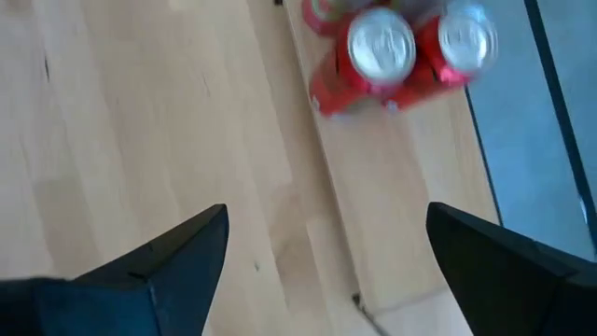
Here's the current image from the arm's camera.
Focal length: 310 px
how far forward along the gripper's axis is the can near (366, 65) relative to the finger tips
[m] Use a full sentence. The approach depth from the fingertips to the can near (366, 65) is about 0.144 m.
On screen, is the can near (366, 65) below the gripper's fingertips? No.
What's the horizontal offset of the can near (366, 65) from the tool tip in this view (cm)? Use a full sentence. Measured sideways from the fingers, the position of the can near (366, 65) is 4.0 cm to the right.
